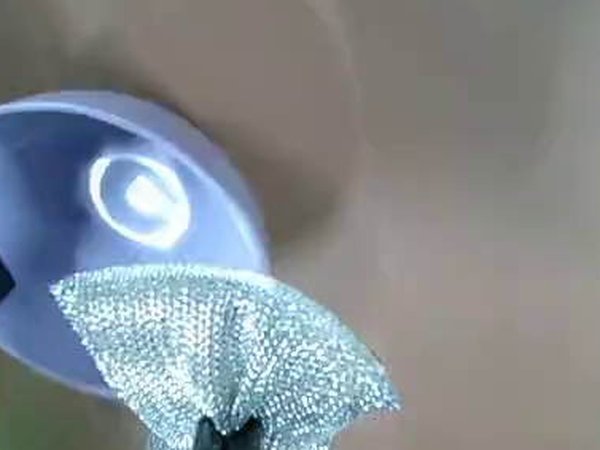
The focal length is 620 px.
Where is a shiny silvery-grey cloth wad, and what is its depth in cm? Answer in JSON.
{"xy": [231, 350], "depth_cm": 14.5}
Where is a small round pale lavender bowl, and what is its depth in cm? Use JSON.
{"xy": [58, 188], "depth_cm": 27.5}
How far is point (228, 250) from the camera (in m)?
0.276
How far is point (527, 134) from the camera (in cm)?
23.3
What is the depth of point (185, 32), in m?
0.234
